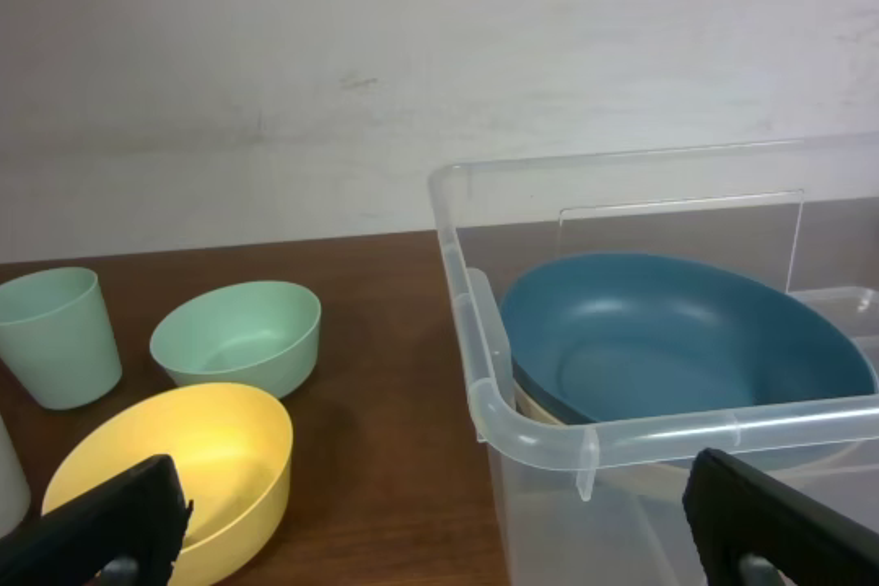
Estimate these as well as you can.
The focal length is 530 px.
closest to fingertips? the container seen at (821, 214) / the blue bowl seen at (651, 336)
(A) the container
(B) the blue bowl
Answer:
B
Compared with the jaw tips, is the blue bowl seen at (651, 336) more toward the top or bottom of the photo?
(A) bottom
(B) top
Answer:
B
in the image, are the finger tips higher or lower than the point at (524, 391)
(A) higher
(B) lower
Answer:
B
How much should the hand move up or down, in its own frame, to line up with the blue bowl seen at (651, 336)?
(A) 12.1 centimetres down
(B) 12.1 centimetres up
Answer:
A
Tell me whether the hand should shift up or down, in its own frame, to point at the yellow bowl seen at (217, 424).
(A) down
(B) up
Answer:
A
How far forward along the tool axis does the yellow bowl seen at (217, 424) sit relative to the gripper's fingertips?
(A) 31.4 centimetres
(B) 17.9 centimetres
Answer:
B
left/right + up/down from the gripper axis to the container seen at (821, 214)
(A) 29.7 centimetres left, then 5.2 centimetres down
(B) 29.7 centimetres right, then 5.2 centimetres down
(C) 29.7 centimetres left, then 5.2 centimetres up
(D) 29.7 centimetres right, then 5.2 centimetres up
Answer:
B
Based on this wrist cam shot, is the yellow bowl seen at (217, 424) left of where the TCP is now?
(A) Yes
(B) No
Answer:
A
